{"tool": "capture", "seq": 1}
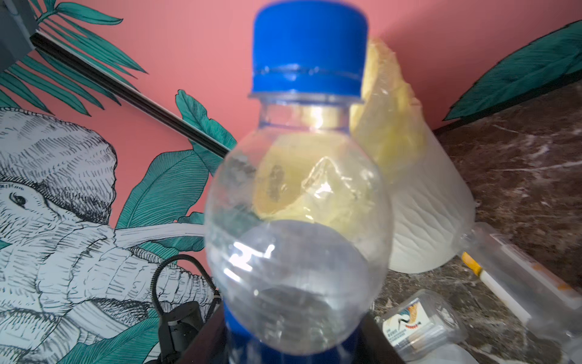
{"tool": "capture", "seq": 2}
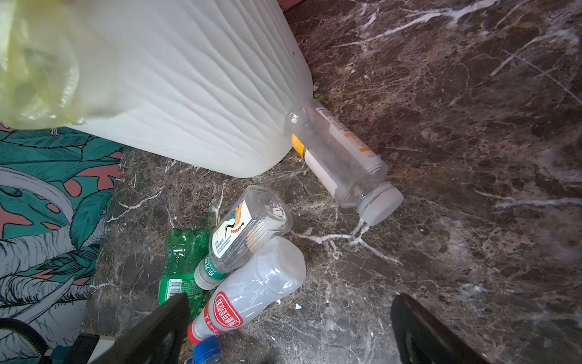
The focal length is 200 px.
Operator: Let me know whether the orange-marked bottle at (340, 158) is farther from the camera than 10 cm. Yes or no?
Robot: yes
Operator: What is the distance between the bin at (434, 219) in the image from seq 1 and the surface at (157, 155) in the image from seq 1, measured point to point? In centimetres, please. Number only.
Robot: 81.4
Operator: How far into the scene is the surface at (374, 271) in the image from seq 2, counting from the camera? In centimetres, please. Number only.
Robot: 21.0
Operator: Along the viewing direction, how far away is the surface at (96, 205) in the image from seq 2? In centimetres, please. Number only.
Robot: 61.6
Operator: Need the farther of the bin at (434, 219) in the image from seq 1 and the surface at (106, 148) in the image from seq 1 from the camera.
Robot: surface at (106, 148) in the image from seq 1
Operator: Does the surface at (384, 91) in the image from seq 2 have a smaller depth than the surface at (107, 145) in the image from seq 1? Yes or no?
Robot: yes
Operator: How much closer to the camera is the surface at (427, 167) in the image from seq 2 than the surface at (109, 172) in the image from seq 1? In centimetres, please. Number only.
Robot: 43.2
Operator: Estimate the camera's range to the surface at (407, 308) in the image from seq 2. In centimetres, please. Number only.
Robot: 7.8
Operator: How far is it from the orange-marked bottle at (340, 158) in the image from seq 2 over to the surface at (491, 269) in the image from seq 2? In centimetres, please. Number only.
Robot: 14.9
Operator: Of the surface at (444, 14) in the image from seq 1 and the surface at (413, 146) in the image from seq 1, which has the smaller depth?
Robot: surface at (413, 146) in the image from seq 1
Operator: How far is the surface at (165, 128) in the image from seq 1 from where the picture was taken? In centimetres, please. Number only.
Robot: 76.1
